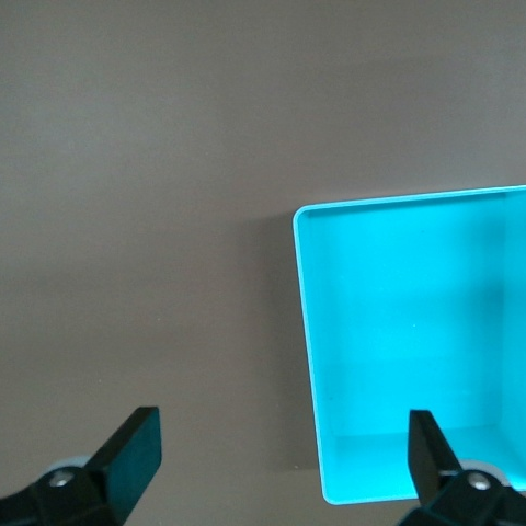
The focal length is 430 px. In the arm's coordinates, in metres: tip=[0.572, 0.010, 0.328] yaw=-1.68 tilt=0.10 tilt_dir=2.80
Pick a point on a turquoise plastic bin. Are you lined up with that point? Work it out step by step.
Turquoise plastic bin: at (434, 219)
Going straight down, the gripper lands at: (307, 276)
Offset right in the picture ≈ 0.141 m
Offset up in the picture ≈ 0.040 m
Picture right, in the arm's axes = (cos(yaw), sin(yaw)) = (cos(-1.68), sin(-1.68)) = (-0.109, -0.994)
Picture up, in the arm's axes = (-sin(yaw), cos(yaw)) = (0.994, -0.109)
Move = offset right * picture right + offset up * picture up = 0.141 * (-0.109, -0.994) + 0.040 * (0.994, -0.109) = (0.024, -0.145) m
New position = tip + move = (0.572, 0.010) + (0.024, -0.145) = (0.596, -0.135) m
Distance to move = sqrt(0.024^2 + (-0.145)^2) = 0.147 m
Lined up (within 0.02 m)? 0.147 >= 0.02, so no
